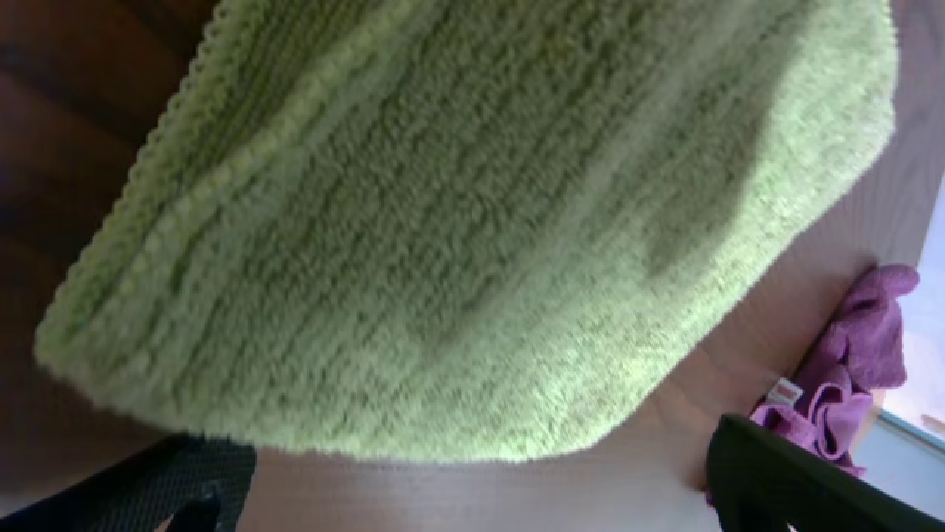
Query: Are you pointing at the green cloth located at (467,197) closely enough that the miss is under 3 centimetres?
Result: No
